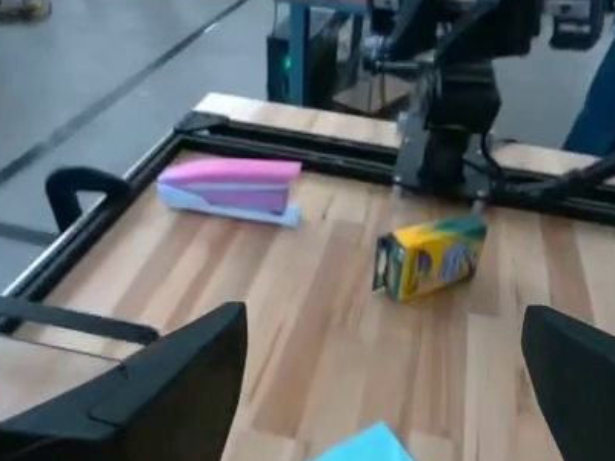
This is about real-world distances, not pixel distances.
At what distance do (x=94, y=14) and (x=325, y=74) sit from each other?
2832 mm

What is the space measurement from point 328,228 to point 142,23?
3935 millimetres

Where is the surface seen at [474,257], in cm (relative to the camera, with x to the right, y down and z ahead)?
(17.4, 2.8, 50.4)

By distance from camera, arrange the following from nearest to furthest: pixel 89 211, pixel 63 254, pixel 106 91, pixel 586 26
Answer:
pixel 586 26 < pixel 63 254 < pixel 89 211 < pixel 106 91

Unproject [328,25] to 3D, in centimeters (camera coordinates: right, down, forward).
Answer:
(9.0, -83.0, 203.3)

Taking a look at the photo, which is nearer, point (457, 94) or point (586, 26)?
point (586, 26)

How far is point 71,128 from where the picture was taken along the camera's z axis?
2.699 meters

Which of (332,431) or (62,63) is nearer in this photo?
(332,431)

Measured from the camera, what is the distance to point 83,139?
2.620m

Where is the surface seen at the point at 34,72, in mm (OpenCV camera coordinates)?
(-1661, -965, 3216)

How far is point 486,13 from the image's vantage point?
0.371m

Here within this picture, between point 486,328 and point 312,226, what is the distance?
9.11 inches

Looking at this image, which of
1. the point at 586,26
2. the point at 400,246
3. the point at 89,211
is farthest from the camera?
the point at 89,211

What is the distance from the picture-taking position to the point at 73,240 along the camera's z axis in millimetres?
552

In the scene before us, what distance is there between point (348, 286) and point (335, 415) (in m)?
0.150

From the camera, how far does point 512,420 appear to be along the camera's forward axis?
0.400 meters

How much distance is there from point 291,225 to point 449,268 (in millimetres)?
196

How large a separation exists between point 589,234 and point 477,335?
25.3cm

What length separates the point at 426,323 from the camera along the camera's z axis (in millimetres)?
483

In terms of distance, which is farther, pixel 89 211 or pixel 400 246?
pixel 89 211

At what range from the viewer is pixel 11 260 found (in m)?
1.937

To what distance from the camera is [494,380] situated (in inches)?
16.98

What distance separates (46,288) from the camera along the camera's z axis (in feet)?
1.655
